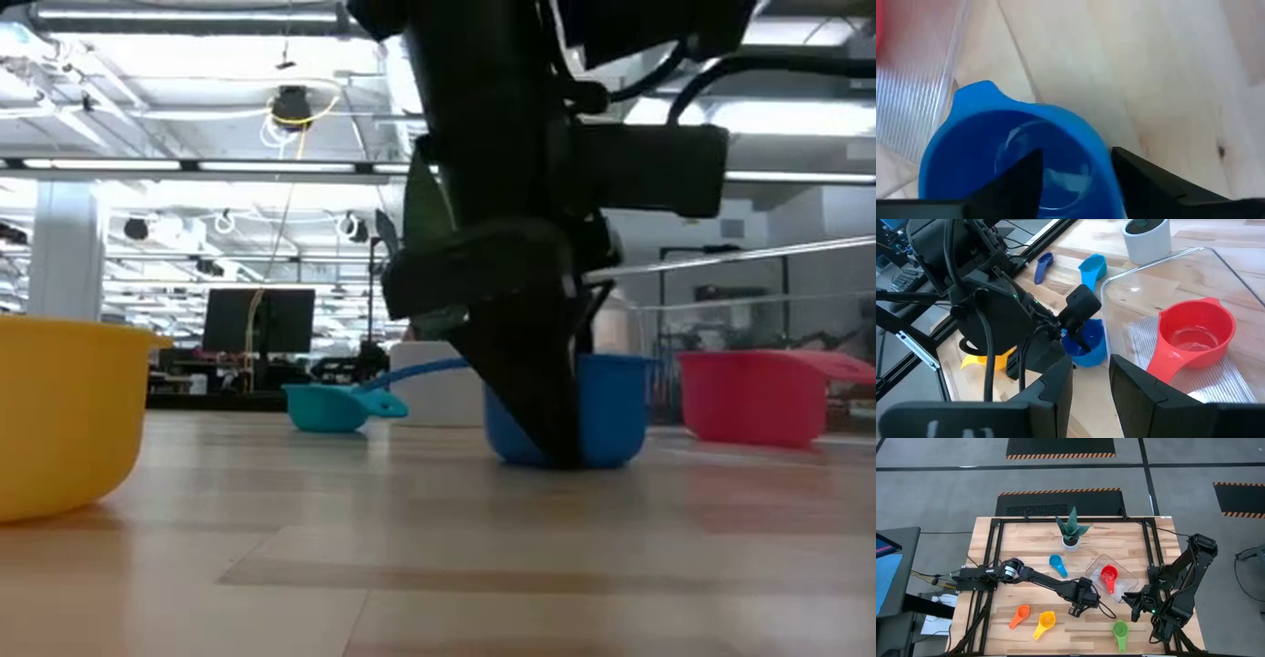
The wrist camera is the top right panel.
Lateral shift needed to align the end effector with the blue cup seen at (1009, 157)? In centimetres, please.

3.8 centimetres left

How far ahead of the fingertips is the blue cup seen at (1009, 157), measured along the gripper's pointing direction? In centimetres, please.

1.1 centimetres

